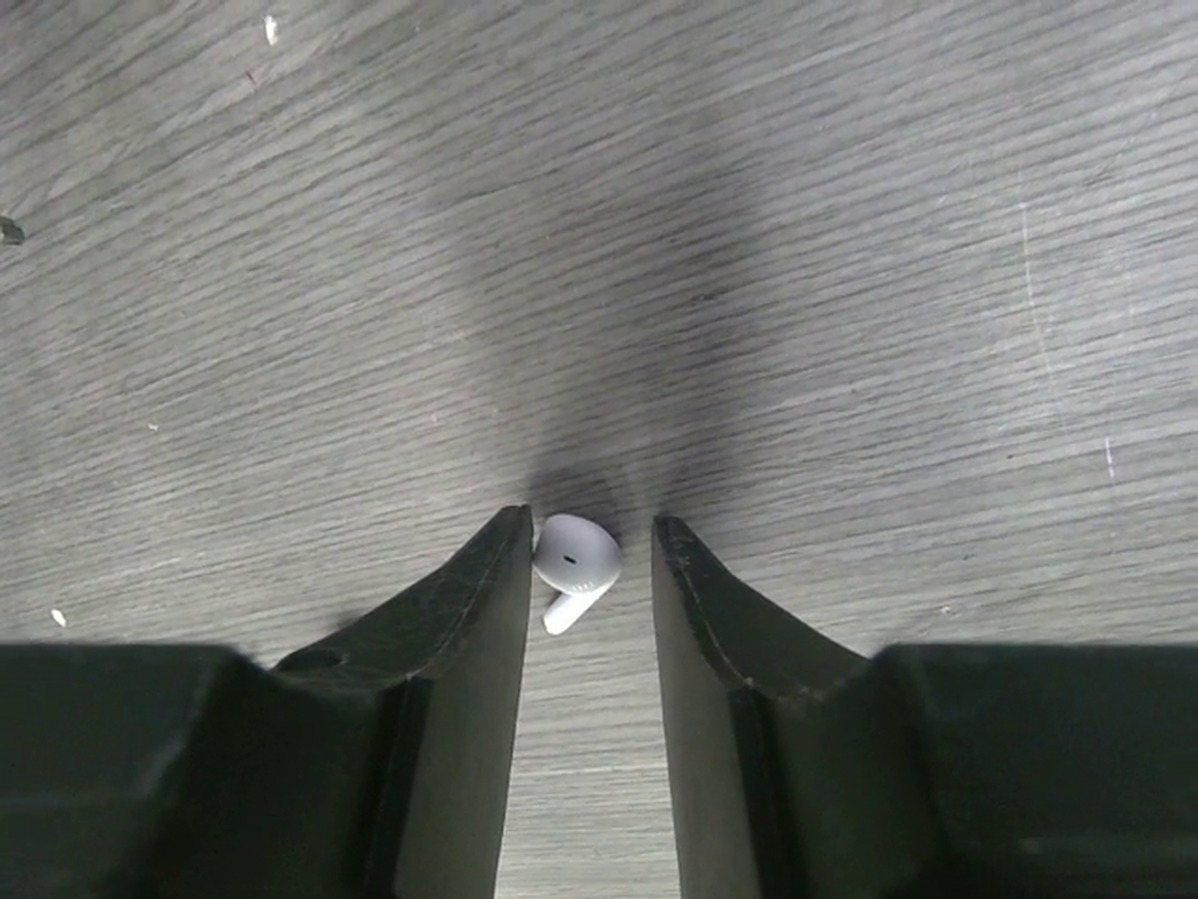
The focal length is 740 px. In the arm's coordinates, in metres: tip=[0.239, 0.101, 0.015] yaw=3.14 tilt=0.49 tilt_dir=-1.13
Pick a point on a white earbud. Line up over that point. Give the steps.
White earbud: at (575, 560)
Spot straight below the gripper: (588, 537)
Offset right in the image ~ -0.001 m
Offset up in the image ~ -0.003 m
Image right, in the arm's axes = (cos(yaw), sin(yaw)) = (cos(3.14), sin(3.14)) = (-1.000, 0.002)
Image up, in the arm's axes = (-sin(yaw), cos(yaw)) = (-0.002, -1.000)
Move = offset right * image right + offset up * image up = -0.001 * (-1.000, 0.002) + (-0.003) * (-0.002, -1.000) = (0.001, 0.003) m
Target = tip + move = (0.239, 0.101) + (0.001, 0.003) = (0.240, 0.104) m
Length of the move = sqrt(0.001**2 + 0.003**2) = 0.003 m
Lined up already (within 0.02 m)? 0.003 < 0.02, so yes
